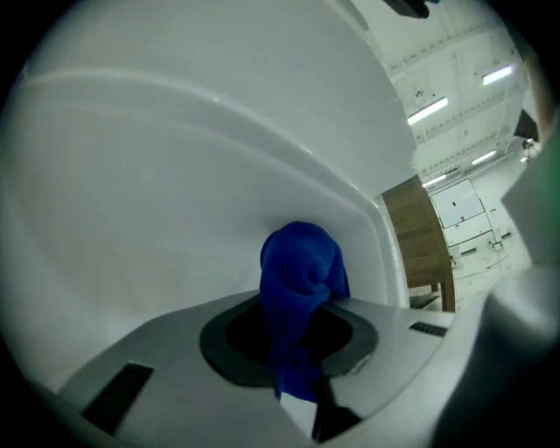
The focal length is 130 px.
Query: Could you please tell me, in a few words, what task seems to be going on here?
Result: Handling a blue cloth
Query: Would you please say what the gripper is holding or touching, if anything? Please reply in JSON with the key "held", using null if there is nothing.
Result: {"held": "blue cloth"}
Query: Estimate, in the real 3D scene, the distance from pixel 292,277 to the blue cloth seen at 302,281. (Unit: centimeters)
Result: 0.7 cm
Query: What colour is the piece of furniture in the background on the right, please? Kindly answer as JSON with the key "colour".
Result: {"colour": "brown"}
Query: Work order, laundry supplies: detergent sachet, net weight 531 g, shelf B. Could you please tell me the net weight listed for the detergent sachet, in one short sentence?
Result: The listed net weight is 531 g.
